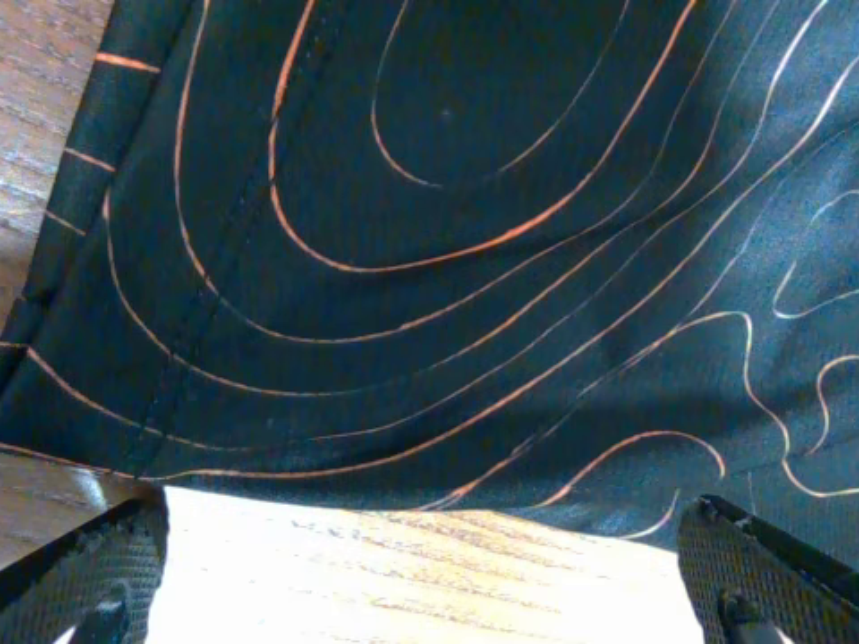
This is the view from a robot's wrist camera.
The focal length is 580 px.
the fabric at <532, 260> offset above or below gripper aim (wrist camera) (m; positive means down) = -0.035
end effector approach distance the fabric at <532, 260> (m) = 0.031
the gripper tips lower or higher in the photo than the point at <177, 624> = higher
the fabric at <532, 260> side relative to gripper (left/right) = right
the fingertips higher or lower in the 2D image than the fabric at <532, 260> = lower
